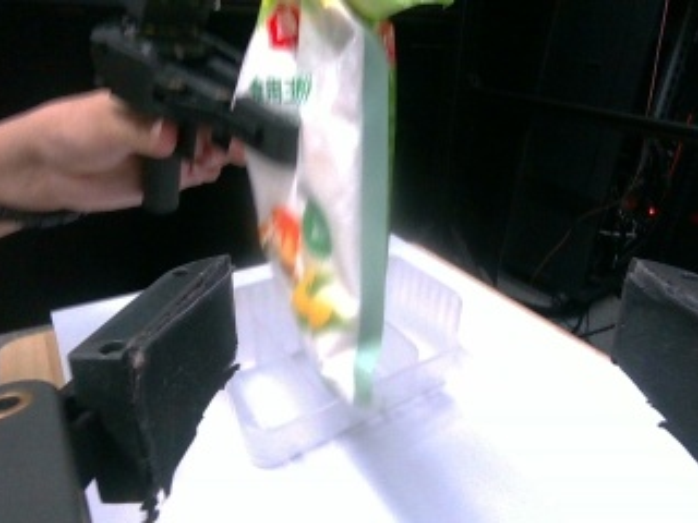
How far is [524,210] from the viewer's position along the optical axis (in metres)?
1.701

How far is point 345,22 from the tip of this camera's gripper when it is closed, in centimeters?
10.4

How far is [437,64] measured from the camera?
4.974 ft

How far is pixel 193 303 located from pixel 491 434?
1.303 ft

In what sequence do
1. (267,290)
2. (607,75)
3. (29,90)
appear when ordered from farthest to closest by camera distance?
(607,75)
(29,90)
(267,290)

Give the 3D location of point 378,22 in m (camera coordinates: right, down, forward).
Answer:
(0.011, -0.085, 0.168)

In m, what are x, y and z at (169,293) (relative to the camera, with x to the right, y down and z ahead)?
(-0.030, 0.005, 0.082)

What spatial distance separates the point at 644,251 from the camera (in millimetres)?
1886

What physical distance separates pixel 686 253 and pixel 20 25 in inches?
88.74

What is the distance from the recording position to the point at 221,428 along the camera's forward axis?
16.48 inches

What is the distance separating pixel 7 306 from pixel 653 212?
7.354ft

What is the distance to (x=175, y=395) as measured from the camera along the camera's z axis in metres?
0.076

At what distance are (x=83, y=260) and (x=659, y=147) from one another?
6.542 feet

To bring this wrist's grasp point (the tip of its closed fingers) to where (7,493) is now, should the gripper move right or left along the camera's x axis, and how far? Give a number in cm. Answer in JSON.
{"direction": "left", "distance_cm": 5.0}

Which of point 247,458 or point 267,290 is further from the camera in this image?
point 267,290

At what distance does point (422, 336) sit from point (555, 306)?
1455 mm

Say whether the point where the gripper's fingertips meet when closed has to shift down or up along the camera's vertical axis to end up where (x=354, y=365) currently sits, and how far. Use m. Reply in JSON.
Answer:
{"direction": "down", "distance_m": 0.034}

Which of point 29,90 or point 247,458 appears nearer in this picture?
point 247,458

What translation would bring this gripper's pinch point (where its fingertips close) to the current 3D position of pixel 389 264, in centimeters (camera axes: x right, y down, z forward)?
(3.2, -0.5, 43.0)

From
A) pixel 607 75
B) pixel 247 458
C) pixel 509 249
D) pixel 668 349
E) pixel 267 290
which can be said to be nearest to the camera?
pixel 668 349

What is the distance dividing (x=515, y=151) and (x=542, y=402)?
134.6cm

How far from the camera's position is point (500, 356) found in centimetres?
51.5

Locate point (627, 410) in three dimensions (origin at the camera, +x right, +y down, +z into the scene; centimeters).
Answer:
(27.1, 14.5, 44.2)

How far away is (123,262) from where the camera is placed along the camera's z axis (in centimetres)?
135.2

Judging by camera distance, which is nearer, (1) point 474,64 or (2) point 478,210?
(1) point 474,64

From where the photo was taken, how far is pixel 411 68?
61.53 inches

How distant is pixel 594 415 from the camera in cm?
43.6
